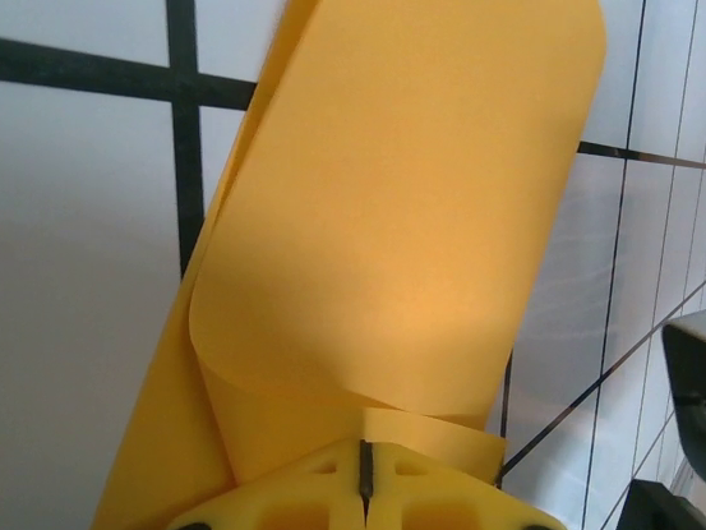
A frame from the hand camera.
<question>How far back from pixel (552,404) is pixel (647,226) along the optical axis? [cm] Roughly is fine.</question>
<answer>7 centimetres</answer>
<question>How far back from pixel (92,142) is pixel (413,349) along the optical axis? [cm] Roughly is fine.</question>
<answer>5 centimetres</answer>
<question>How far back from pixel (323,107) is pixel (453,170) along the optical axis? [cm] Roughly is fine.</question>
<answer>3 centimetres</answer>
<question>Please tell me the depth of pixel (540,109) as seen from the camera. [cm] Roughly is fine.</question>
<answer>13 centimetres</answer>
